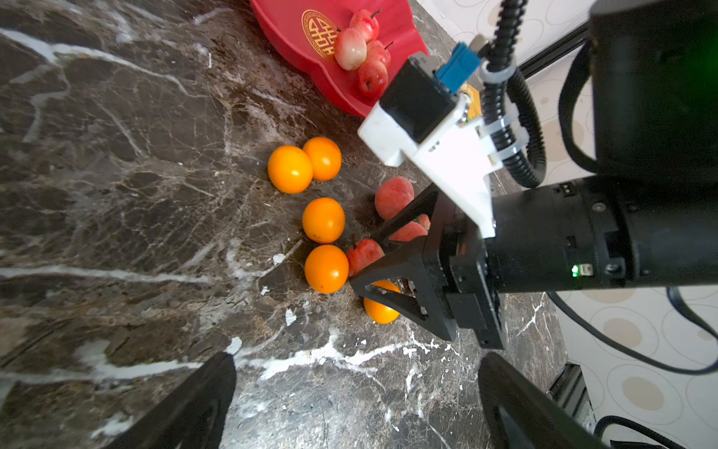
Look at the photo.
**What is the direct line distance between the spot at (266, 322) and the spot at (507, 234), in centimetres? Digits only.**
15.5

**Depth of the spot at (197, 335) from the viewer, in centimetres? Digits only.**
14.1

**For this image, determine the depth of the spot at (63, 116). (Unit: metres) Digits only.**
0.127

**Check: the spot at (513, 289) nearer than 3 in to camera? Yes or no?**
No

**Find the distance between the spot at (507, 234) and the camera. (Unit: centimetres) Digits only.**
13.7

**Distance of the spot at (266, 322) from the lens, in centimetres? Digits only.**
16.6

